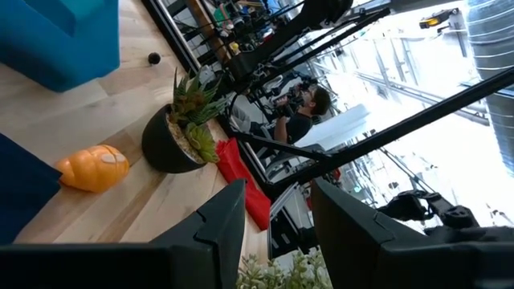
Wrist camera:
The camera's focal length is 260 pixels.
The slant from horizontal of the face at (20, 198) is 1 deg.
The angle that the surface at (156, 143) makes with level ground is 73 deg.
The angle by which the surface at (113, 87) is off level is 0 deg.
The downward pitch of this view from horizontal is 11 deg.
